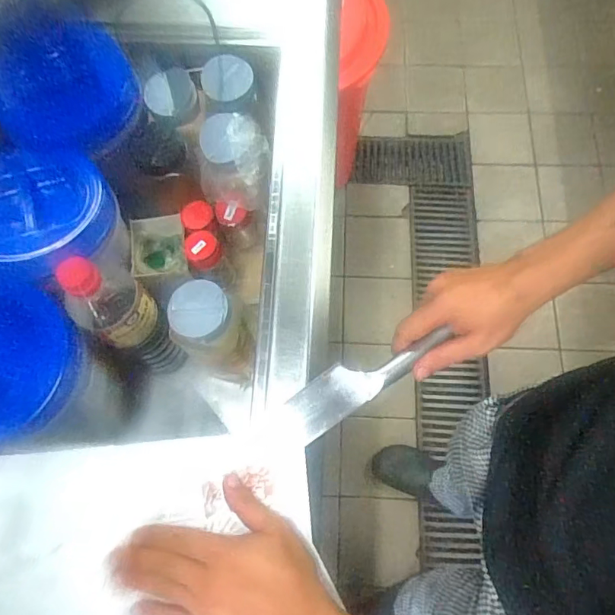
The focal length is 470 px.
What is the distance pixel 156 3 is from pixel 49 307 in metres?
0.434

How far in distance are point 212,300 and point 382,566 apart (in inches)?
39.32

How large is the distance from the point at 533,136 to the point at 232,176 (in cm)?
142.7

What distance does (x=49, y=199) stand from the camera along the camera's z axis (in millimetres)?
545

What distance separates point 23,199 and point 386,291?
108.4 cm

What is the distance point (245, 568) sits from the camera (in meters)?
0.364

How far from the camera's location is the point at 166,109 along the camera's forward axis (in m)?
0.600

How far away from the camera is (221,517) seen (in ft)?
1.351

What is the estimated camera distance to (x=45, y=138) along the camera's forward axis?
1.830 ft

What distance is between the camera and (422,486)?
4.038 ft

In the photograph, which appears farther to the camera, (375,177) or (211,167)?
(375,177)

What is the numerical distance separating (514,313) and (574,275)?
0.059 metres

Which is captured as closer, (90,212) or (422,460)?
(90,212)

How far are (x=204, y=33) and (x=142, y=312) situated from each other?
0.385 meters

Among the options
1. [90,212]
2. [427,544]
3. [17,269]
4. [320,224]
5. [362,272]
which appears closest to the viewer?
[17,269]

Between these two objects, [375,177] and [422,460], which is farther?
[375,177]

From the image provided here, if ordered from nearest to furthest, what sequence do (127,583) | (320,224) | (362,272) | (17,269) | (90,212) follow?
(127,583) < (17,269) < (90,212) < (320,224) < (362,272)

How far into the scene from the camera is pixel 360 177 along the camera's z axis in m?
1.684

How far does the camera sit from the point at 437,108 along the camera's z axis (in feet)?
5.513

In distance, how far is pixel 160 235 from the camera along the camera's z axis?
636mm

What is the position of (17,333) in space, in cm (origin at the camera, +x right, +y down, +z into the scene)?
(-30.5, 2.8, 49.8)

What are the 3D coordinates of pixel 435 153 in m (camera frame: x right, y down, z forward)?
(0.453, -0.545, 1.672)

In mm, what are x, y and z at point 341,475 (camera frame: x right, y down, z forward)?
(91, 449, 1266)
